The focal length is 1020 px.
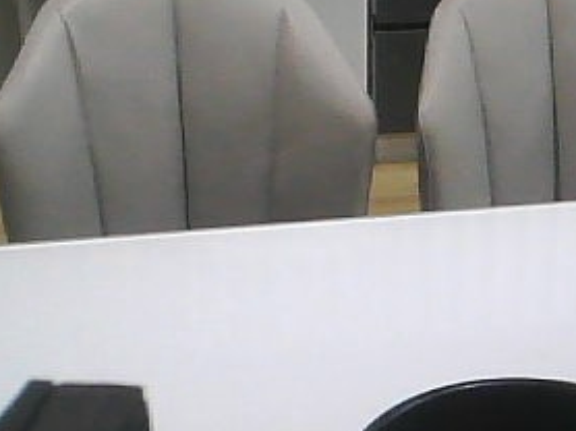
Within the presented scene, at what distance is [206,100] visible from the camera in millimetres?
1371

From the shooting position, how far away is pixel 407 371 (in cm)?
69.5

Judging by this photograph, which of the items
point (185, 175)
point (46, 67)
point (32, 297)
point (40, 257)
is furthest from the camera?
point (185, 175)

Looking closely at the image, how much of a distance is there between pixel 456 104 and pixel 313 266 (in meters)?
0.540

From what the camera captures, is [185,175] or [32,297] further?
[185,175]

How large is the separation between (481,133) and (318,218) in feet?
0.827

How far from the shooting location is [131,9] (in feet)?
4.419

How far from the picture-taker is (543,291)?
81.2cm

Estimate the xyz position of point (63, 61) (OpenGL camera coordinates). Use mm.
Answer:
(-269, 187, -1296)

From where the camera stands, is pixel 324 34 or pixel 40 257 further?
pixel 324 34

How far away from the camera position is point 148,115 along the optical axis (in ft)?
4.438

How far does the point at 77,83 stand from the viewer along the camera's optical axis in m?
1.311

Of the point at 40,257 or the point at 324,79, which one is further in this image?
the point at 324,79

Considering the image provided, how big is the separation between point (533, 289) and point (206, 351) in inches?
10.62

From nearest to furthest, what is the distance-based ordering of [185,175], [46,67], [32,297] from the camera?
[32,297] → [46,67] → [185,175]

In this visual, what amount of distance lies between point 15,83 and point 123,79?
0.137 metres

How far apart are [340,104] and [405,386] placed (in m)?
0.685

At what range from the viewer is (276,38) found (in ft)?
4.468

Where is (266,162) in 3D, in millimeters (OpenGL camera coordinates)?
(-28, 70, -1368)

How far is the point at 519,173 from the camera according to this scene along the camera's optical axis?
4.642ft

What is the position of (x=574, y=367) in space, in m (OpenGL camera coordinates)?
(0.199, -0.106, -0.692)

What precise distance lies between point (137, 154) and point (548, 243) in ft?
2.044

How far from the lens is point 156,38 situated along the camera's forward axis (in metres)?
1.361
